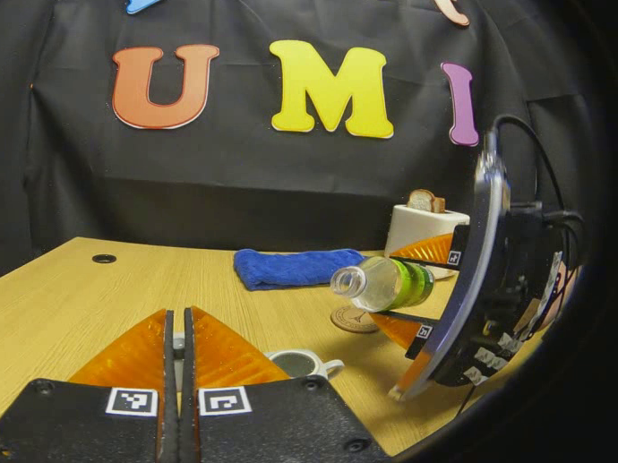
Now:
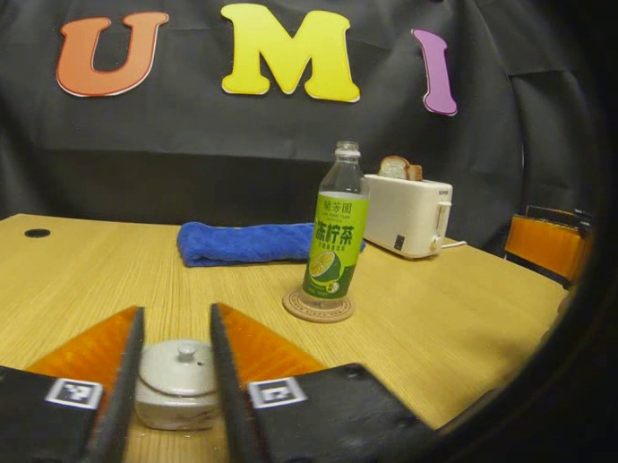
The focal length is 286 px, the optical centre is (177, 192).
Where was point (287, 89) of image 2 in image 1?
[330, 126]
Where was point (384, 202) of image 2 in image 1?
[411, 232]
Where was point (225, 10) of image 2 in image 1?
[273, 46]
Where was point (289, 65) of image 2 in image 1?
[332, 104]
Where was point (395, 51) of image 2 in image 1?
[425, 85]
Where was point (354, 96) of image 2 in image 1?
[388, 132]
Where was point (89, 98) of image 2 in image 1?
[147, 131]
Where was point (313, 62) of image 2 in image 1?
[353, 100]
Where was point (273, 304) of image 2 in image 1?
[325, 322]
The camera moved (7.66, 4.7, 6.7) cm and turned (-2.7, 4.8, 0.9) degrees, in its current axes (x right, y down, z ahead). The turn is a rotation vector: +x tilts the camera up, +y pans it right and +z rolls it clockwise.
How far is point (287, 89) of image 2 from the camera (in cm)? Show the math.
In image 1: (330, 126)
Lens distortion: too large to triangulate
Depth by eye: about 60.2 cm
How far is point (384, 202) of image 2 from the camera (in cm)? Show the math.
In image 1: (411, 232)
Lens distortion: too large to triangulate
Depth by eye: about 46.3 cm
